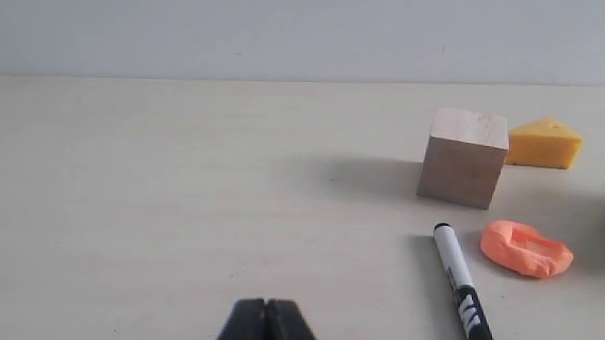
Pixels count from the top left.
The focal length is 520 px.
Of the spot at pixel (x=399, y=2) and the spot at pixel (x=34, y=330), the spot at pixel (x=34, y=330) is lower.
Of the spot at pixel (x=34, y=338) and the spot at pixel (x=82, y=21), the spot at pixel (x=34, y=338) is lower.
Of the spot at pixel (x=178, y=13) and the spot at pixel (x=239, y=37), the spot at pixel (x=239, y=37) is lower.
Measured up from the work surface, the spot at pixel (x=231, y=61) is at 2.3 cm.
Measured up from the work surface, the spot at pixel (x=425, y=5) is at 9.5 cm.
